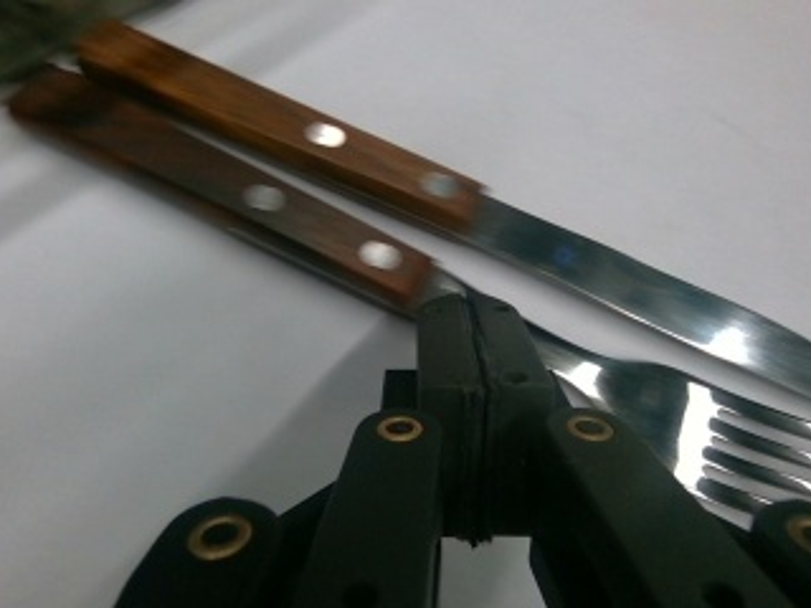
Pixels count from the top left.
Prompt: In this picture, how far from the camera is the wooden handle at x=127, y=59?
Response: approximately 12.3 centimetres

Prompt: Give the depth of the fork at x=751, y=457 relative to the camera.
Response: approximately 11.2 centimetres

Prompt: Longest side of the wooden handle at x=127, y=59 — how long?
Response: approximately 9.6 centimetres

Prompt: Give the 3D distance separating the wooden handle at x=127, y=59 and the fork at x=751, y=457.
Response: approximately 16.0 centimetres

